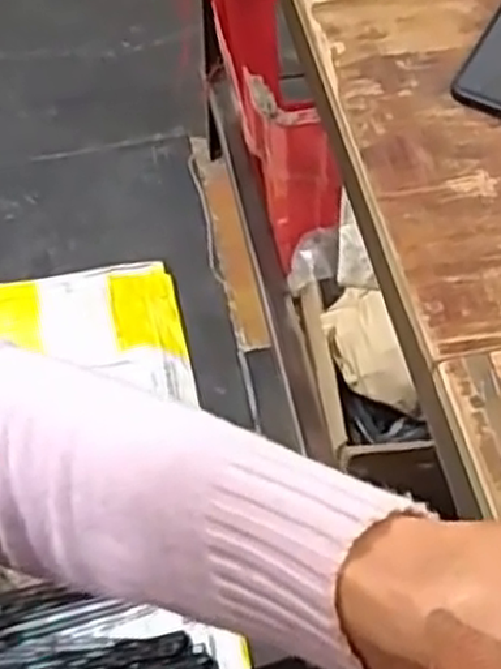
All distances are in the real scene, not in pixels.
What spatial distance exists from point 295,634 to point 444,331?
0.258 meters

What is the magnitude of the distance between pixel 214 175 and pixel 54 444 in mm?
1258

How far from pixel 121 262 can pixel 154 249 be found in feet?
0.167

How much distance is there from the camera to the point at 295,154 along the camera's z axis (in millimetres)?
1029

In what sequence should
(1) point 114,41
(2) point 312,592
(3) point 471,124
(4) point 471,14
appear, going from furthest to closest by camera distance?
(1) point 114,41 → (4) point 471,14 → (3) point 471,124 → (2) point 312,592

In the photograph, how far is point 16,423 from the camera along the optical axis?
34.2 cm

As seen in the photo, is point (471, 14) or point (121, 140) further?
point (121, 140)

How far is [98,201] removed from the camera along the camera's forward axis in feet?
4.807

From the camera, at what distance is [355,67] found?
612 mm

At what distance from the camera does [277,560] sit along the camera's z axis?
26.5 cm

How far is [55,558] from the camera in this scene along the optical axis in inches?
13.82

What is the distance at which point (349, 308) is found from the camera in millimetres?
1084

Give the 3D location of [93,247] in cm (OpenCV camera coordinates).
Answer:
(-23.1, -13.3, 141.1)

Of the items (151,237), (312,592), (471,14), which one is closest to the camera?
(312,592)

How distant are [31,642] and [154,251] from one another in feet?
1.790

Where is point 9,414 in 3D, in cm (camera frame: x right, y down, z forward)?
(-8.4, 2.6, 34.5)

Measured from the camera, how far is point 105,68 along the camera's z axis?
161.1 centimetres

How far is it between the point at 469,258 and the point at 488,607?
325mm

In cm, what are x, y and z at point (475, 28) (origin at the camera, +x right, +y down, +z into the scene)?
(16.1, -21.9, 63.9)

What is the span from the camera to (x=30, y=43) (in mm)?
1650

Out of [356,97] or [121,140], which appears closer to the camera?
[356,97]

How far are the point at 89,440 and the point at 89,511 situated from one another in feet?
0.081

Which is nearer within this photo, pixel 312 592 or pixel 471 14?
pixel 312 592
